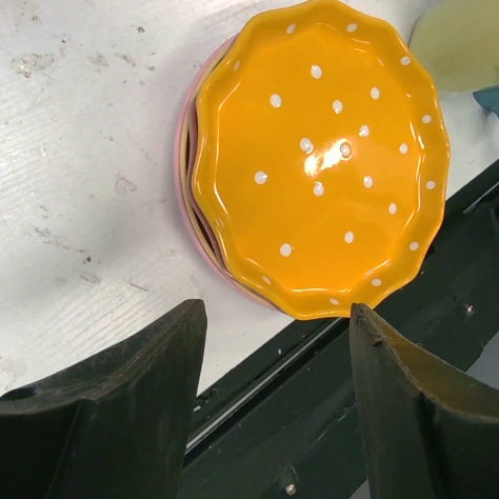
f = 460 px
Which direction, right or left, in the camera's frame, would you tell someone to slide the yellow mug @ (485,42) so it sits level with the gripper side to side? left
Swiping the yellow mug @ (485,42) away from the gripper: right or left, from the camera's view? right
